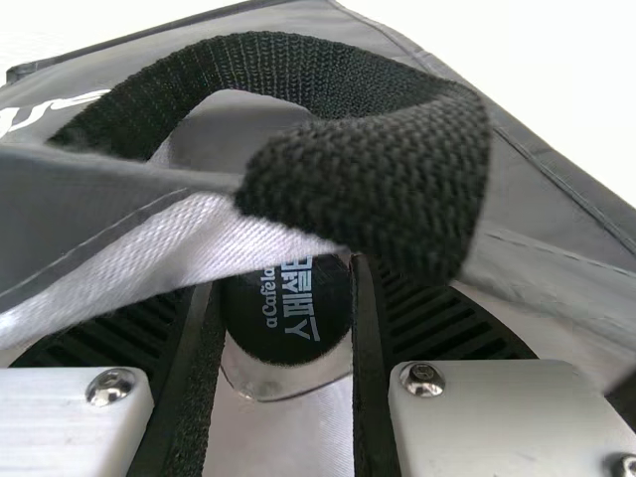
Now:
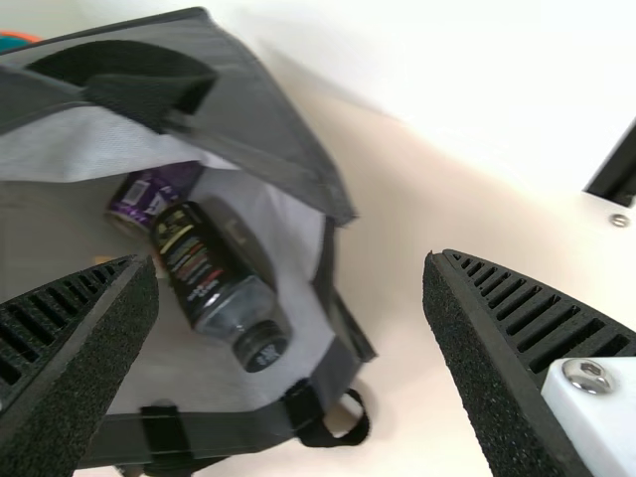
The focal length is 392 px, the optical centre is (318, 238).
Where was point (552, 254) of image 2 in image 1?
out of view
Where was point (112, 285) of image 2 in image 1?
on the gripper
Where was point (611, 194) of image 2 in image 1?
out of view
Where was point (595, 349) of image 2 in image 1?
on the gripper
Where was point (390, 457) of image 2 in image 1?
out of view
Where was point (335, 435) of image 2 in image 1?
out of view
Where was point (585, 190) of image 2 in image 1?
out of view
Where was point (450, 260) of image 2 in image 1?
on the gripper
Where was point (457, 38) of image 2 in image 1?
out of view
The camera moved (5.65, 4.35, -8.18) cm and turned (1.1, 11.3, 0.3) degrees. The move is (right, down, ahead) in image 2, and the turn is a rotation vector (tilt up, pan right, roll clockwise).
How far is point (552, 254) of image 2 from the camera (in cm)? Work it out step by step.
Match in image 1: out of view, so can't triangulate
Depth by eye ~ 34.7 cm
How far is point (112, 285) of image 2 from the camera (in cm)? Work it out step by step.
Match in image 1: it moves with the camera, so can't triangulate
Depth by eye ~ 9.4 cm
